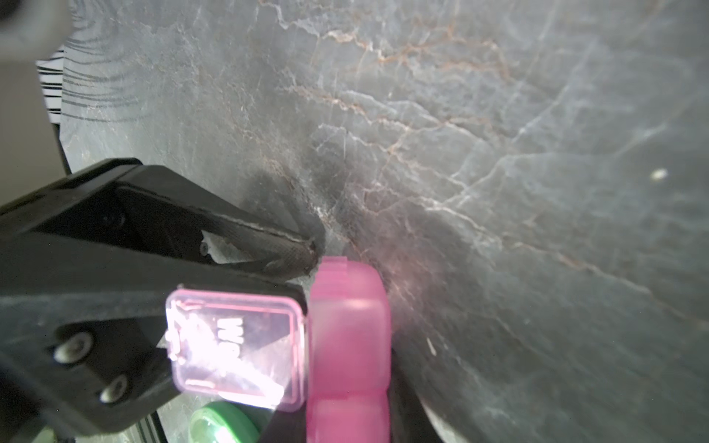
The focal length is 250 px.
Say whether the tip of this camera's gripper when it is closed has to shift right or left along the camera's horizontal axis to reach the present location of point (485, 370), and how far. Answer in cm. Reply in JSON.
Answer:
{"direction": "right", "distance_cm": 4.3}

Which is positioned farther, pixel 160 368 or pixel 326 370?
pixel 160 368

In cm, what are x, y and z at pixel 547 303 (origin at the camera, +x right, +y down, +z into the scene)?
(5.5, 2.1, 6.8)

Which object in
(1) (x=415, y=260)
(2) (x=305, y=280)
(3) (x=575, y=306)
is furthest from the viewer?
(2) (x=305, y=280)

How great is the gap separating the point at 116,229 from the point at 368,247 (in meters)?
0.098

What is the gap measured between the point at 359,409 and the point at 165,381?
0.067m

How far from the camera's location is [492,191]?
2.86 inches

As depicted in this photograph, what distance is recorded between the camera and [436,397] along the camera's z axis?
0.287 ft

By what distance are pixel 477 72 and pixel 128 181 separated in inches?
4.98

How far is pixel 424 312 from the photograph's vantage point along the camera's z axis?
0.285ft

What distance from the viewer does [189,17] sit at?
0.152 meters

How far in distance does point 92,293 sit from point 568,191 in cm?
12.1

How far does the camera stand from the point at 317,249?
11.1 centimetres

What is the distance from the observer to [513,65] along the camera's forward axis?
67mm

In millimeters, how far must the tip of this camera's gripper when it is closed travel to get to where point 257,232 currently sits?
60

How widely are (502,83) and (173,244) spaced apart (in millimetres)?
132

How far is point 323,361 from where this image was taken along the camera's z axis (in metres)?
0.067

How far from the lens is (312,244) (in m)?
0.106

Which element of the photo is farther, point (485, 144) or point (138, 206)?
point (138, 206)

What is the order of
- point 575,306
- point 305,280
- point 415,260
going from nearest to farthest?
point 575,306 < point 415,260 < point 305,280

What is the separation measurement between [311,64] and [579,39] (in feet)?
0.283

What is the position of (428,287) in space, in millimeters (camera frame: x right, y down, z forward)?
(28, 22, 86)

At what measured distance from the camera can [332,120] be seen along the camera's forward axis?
0.101 metres

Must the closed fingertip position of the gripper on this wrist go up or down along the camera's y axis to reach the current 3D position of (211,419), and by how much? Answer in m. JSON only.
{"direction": "down", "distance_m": 0.058}

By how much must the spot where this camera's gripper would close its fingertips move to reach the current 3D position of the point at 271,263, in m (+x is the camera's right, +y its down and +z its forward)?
(-0.034, -0.033, 0.013)

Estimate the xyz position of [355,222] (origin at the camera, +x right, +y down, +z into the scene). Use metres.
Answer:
(0.003, 0.001, 0.099)
